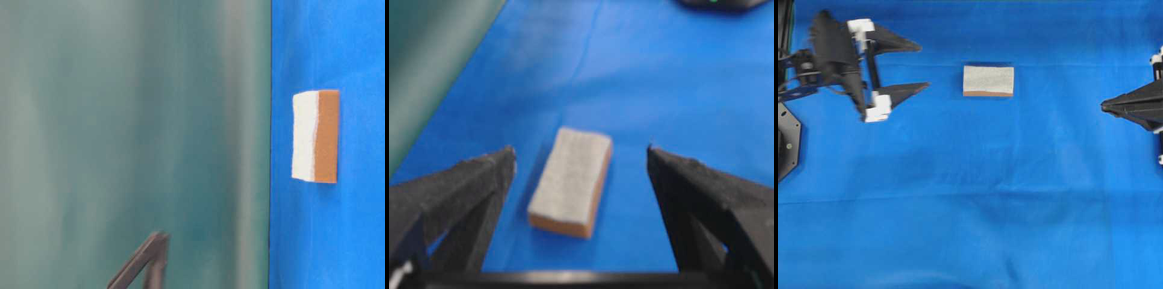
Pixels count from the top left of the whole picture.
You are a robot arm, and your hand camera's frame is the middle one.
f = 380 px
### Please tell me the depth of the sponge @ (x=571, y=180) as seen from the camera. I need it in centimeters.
That's 33.9 centimeters.

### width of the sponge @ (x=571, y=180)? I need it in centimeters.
About 5.9 centimeters.

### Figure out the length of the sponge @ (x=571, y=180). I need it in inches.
Best guess, 3.9 inches.

